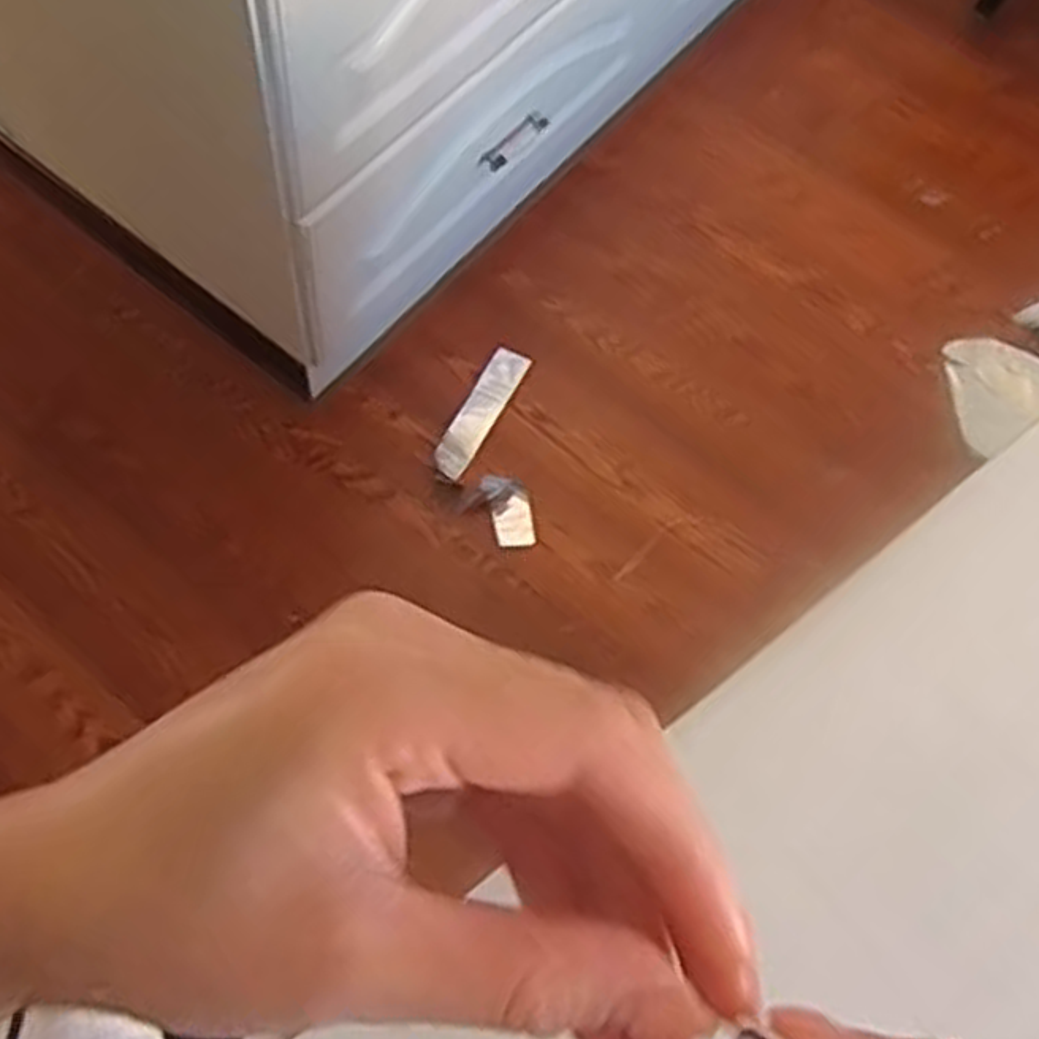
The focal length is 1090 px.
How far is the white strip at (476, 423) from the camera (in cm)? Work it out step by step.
Opposite edges: (518, 352), (439, 478)
Real size ≈ 21.1 cm
Size in pixels = √((518 - 439)² + (478 - 352)²) = 149 px
Depth = focal length × real size / size in pixels = 1090 × 21.1 / 149 = 154.4 cm
